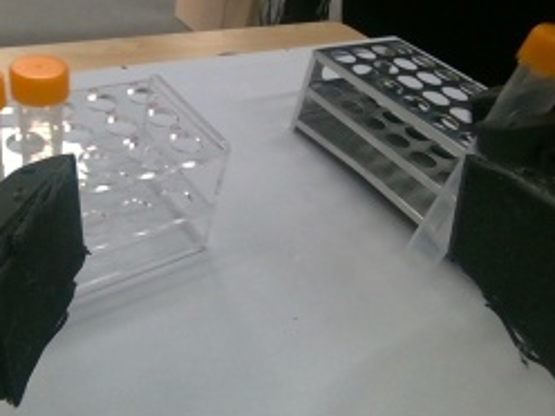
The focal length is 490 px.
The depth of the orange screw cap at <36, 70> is 17.2 centimeters.
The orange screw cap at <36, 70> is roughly 1.9 centimeters across.
